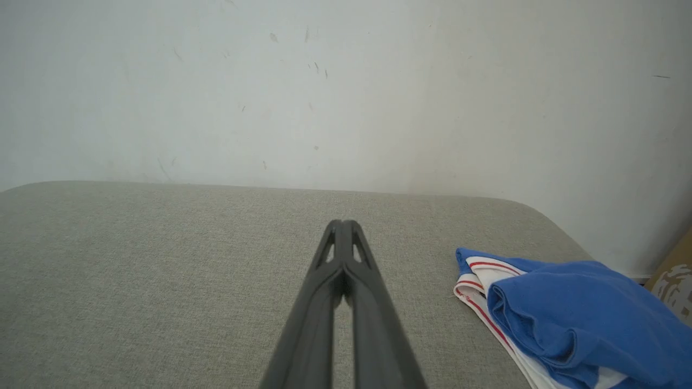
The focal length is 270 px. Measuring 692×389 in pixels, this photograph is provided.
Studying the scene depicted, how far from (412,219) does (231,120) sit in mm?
443

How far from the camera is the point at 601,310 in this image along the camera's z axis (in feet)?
0.766

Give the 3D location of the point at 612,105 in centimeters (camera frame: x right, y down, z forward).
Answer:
(53.4, -17.5, 50.5)

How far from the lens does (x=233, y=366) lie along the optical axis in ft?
0.691

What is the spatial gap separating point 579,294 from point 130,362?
403 mm

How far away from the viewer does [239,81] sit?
0.544m

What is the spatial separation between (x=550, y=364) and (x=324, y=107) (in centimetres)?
51.5

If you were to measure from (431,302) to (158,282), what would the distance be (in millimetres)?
282

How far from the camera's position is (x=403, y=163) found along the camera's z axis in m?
0.603

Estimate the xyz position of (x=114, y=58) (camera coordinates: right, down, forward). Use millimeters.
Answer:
(-483, -283, 539)

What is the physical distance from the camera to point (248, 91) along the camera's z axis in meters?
0.552

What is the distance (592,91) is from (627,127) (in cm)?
12.4

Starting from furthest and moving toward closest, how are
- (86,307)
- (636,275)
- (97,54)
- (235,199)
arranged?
(636,275)
(97,54)
(235,199)
(86,307)

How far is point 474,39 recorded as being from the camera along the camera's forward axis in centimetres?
47.6

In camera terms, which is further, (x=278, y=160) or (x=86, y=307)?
(x=278, y=160)

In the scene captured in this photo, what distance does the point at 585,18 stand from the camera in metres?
0.443

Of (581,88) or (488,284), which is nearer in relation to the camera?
(488,284)

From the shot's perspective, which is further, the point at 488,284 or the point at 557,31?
the point at 557,31

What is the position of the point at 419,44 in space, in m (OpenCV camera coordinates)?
(0.139, -0.275, 0.487)

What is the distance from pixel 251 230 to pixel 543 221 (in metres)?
0.475

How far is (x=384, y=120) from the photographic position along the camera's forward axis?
1.833ft

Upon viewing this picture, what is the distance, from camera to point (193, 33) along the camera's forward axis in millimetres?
505

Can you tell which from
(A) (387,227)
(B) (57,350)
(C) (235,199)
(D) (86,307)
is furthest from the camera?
(C) (235,199)
